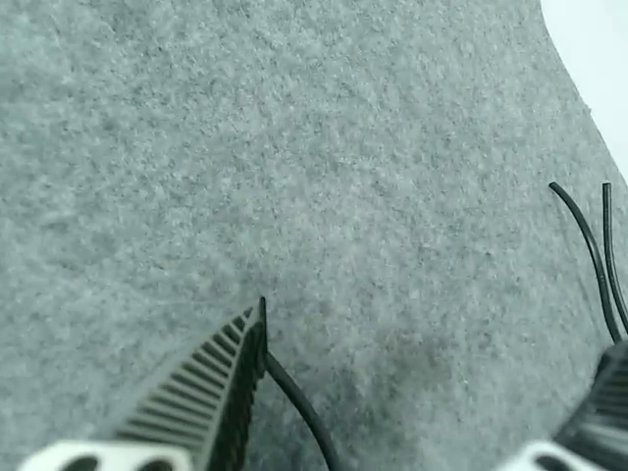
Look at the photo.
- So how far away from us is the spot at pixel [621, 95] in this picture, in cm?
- 36.6 cm
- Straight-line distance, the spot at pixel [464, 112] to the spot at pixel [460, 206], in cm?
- 6.5 cm
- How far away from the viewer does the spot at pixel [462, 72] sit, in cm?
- 28.2 cm
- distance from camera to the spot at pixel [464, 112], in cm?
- 27.2 cm
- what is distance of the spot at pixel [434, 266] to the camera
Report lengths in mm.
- 225 mm
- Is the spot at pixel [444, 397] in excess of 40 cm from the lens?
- no
